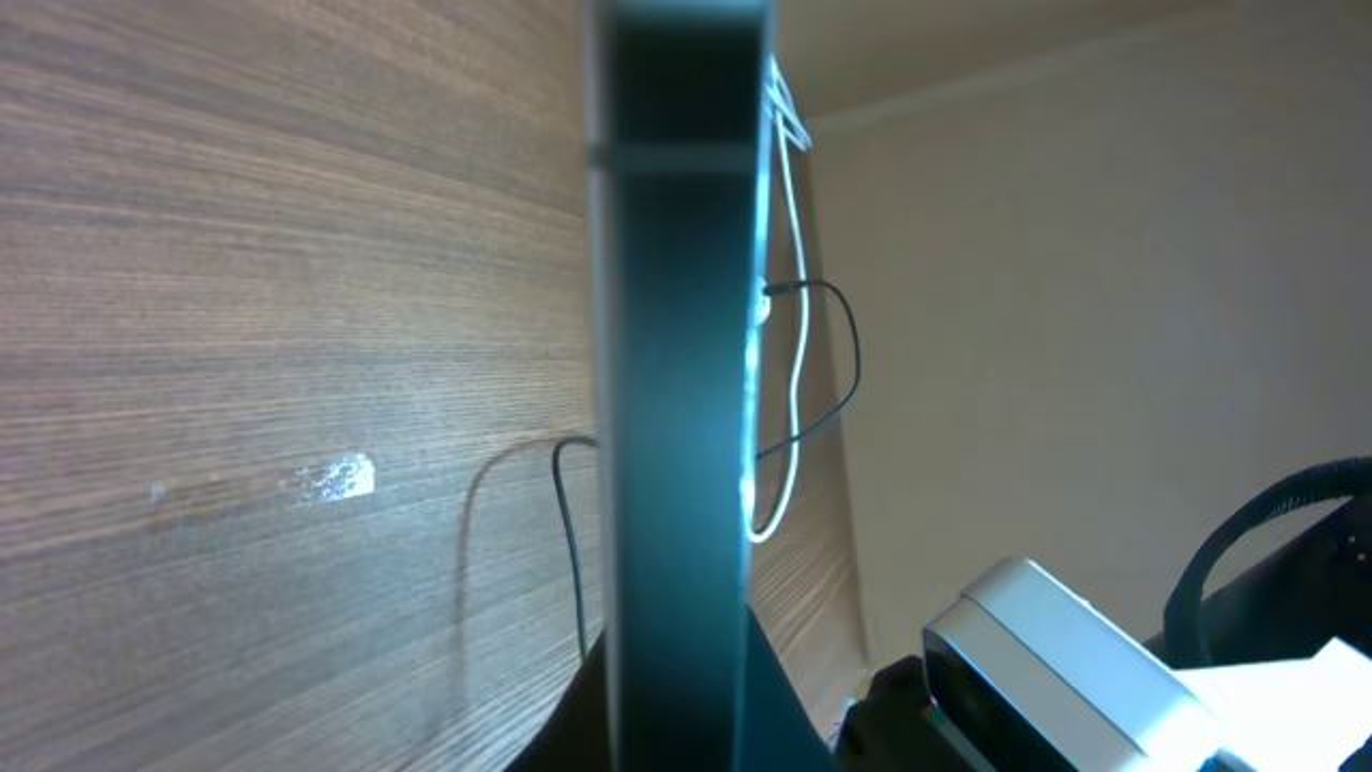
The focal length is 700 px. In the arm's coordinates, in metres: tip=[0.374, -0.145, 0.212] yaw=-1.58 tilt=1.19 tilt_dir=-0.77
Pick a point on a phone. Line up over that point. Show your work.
Phone: pixel (682, 387)
Going straight down, the gripper lands at: (20, 602)
Gap right in the image ≈ -0.044 m, after correcting for the viewing angle (in raw pixels, the point is right of the landing spot)
Gap up in the image ≈ 0.020 m
Image right, in the arm's axes = (cos(yaw), sin(yaw)) = (cos(-1.58), sin(-1.58)) = (-0.009, -1.000)
Image up, in the arm's axes = (-sin(yaw), cos(yaw)) = (1.000, -0.009)
Move = gap right × image right + gap up × image up = -0.044 × (-0.009, -1.000) + 0.020 × (1.000, -0.009) = (0.020, 0.044) m
New position = tip + move = (0.374, -0.145) + (0.020, 0.044) = (0.394, -0.101) m
Distance to move = √(0.020² + 0.044²) = 0.048 m
Lined up to begin with (within 0.02 m)? 0.048 ≥ 0.02, so no
